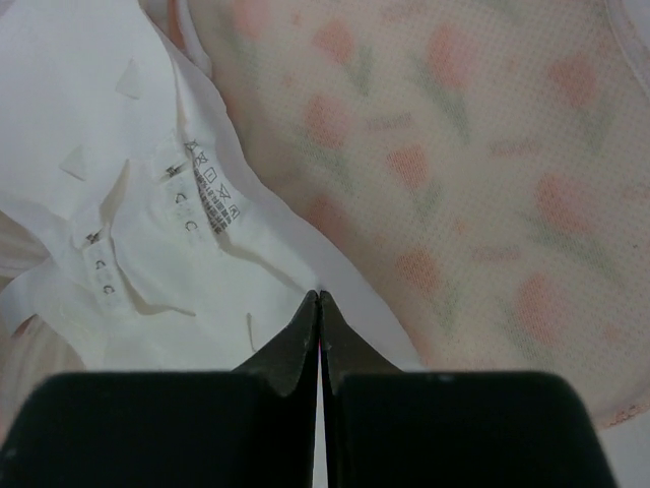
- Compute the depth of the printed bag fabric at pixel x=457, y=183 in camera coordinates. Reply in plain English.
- Around 7.1 in.
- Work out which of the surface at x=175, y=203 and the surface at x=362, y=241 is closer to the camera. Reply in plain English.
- The closer one is the surface at x=175, y=203.
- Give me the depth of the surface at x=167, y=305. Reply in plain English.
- I'd say 6.7 in.
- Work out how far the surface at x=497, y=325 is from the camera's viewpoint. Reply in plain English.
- Roughly 7.0 in.
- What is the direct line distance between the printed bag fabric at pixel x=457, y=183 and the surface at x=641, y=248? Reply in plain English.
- roughly 3.1 in
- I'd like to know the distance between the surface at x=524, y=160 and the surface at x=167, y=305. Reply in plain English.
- Looks like 6.6 in.
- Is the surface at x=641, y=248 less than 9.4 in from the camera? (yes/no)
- yes
